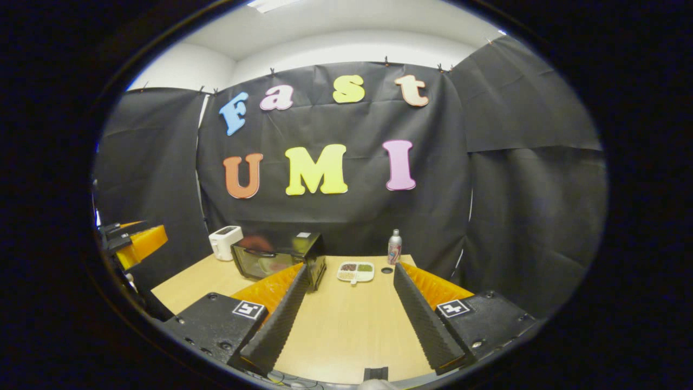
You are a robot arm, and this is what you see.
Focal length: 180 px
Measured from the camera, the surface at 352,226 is 0.978 m away.
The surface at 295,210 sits 1.002 m from the camera.
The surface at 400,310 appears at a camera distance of 0.441 m.
